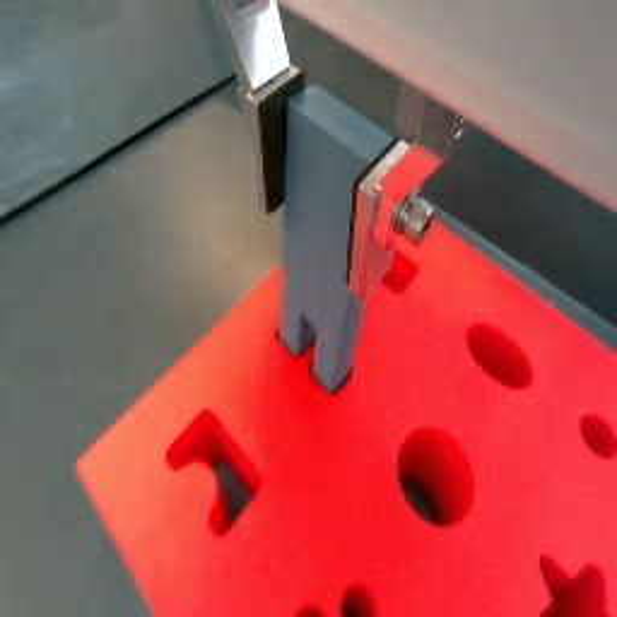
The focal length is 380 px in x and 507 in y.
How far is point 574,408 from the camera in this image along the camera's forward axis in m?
0.19

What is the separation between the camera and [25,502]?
0.687ft

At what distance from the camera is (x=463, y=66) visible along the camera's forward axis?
0.07 m

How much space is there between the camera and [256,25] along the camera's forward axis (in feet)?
0.39

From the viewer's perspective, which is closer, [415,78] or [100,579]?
[415,78]

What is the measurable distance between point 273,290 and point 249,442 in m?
0.07

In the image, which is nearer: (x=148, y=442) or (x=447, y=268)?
(x=148, y=442)

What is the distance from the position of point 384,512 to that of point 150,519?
0.330 ft

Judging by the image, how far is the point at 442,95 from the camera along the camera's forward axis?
7.4 cm

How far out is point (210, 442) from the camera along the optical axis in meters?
0.20

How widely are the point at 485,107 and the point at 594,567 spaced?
0.17 m

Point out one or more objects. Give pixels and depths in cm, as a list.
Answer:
- slab (321, 266): 15.2 cm
- board (172, 449): 17.5 cm

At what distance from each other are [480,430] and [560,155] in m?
0.14

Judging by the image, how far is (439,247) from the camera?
24.4cm

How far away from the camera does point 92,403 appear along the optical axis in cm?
24.0

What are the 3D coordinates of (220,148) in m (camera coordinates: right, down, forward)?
(-0.082, -0.121, 0.378)

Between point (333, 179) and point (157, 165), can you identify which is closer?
point (333, 179)

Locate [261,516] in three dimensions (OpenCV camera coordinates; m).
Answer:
(-0.017, 0.067, 0.161)
